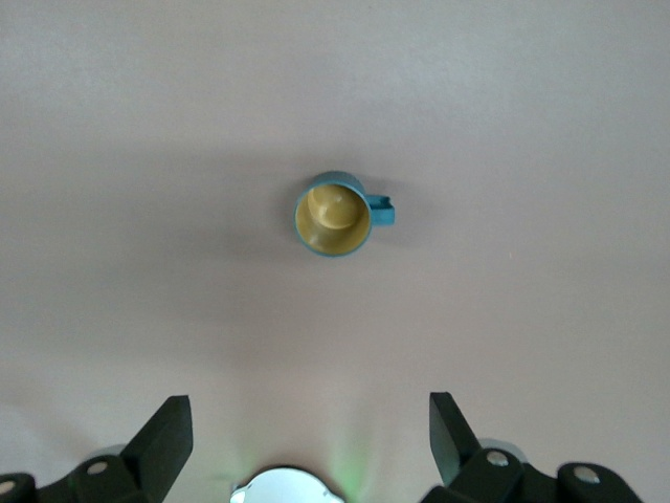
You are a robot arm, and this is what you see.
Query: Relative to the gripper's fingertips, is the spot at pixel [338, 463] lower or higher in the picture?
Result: lower
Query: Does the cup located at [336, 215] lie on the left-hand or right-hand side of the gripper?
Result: right
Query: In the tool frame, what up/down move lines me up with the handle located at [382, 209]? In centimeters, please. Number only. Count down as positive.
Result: -7.5
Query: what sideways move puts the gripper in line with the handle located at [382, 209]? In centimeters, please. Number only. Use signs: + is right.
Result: 6.3
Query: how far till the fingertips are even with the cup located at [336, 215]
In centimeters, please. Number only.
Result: 34.9
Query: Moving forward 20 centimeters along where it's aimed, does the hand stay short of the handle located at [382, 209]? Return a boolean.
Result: true
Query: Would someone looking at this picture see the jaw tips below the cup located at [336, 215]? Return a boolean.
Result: true
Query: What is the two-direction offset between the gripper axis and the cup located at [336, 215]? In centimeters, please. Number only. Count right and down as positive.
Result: [1.3, -6.7]
